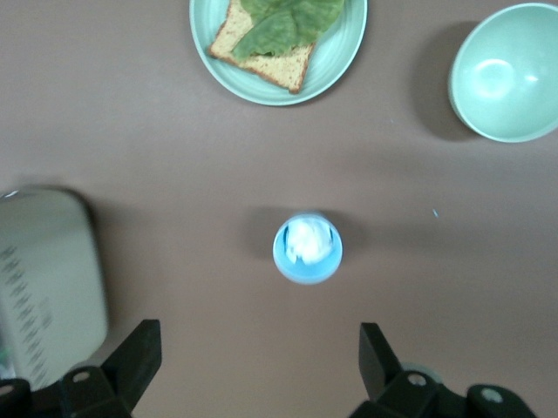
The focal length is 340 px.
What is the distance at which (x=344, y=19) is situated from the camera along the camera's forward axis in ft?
1.254

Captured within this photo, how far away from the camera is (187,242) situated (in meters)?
0.472

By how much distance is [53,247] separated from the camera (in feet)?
1.288

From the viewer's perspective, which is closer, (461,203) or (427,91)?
(427,91)

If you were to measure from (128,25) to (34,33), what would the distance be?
0.122 metres

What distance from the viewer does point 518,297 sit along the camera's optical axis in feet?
1.499

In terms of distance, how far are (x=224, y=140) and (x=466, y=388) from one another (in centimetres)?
49.9

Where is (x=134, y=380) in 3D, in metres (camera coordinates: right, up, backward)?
(-0.054, -0.062, -0.124)

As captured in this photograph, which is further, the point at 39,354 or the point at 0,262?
the point at 39,354

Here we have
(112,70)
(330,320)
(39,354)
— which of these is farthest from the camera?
(330,320)

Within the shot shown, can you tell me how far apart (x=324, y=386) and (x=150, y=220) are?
35.7 cm

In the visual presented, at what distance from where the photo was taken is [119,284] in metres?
0.495

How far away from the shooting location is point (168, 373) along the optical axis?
526 millimetres

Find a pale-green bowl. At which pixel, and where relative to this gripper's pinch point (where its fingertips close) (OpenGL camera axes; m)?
(510, 75), offset (0.271, 0.219, -0.218)

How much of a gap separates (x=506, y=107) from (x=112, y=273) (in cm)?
56.0

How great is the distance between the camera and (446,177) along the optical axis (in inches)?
16.80

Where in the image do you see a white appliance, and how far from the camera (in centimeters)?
[44, 287], 37.5 centimeters

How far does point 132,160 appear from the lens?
450 millimetres

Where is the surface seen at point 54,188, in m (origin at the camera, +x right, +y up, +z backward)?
(-0.316, 0.034, -0.466)
